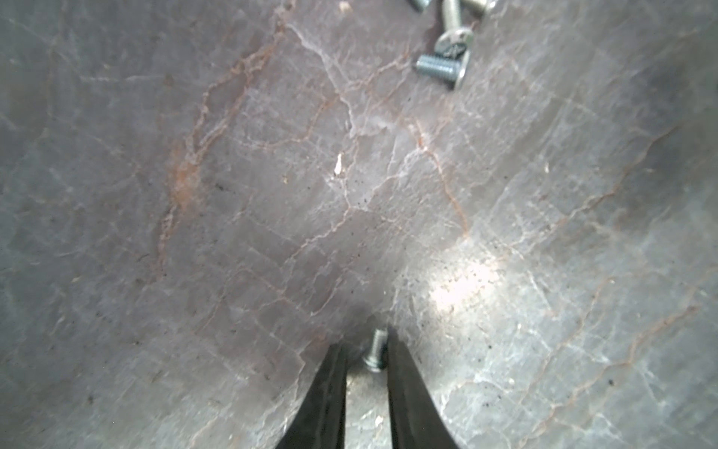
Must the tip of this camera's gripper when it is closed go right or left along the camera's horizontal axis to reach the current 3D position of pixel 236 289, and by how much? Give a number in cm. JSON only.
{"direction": "left", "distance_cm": 4.7}

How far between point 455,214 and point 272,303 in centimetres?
7.4

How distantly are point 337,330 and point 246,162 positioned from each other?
2.60 inches

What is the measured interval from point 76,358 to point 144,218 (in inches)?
2.35

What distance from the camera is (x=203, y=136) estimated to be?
0.09 meters

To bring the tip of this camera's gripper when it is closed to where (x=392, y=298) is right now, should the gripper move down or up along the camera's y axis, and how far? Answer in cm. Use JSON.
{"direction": "up", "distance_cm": 2.2}

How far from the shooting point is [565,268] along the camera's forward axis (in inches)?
3.64

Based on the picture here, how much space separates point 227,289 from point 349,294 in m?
0.04

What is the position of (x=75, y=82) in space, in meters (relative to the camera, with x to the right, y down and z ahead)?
(-0.096, -0.042, 0.083)

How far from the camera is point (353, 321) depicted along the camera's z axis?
0.10 metres

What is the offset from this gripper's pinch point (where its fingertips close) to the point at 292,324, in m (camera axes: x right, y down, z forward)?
(-0.026, -0.013, -0.001)

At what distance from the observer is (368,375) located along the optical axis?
97mm

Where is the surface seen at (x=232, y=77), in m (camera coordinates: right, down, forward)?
(-0.043, -0.044, 0.083)

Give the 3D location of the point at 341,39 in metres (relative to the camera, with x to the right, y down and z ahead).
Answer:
(-0.007, -0.055, 0.082)

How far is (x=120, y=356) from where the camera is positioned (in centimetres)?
9.6

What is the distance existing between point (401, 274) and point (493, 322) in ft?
0.13

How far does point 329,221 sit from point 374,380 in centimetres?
6.1

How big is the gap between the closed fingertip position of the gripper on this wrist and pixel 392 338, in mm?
14

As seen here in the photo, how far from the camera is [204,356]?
96mm

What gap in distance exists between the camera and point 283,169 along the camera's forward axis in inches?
3.43

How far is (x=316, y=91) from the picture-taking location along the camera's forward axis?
3.31 inches

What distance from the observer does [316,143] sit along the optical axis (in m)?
0.09
